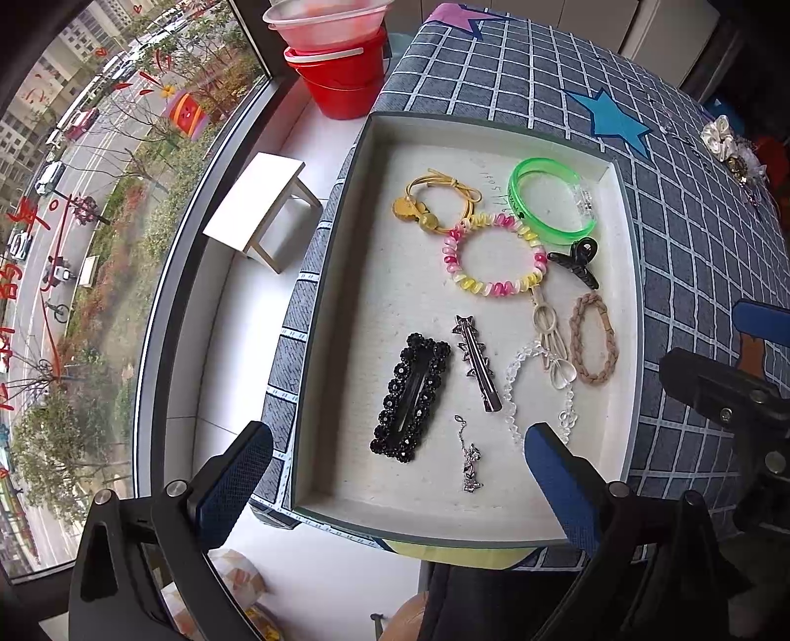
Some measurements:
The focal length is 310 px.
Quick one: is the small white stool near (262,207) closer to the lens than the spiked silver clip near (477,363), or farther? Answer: farther
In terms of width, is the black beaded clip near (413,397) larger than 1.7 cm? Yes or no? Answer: Yes.
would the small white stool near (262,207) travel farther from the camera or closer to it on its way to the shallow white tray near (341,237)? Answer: closer
